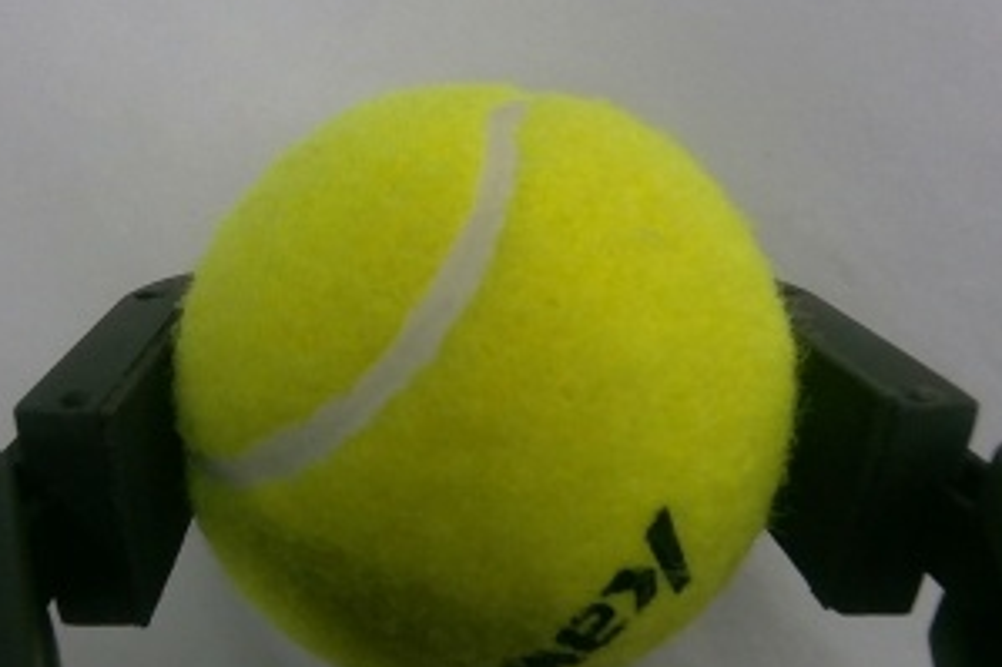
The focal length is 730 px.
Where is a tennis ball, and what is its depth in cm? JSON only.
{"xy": [484, 343], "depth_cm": 6.4}
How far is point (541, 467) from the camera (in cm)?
6.3
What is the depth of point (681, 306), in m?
0.07
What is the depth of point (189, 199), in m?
0.12
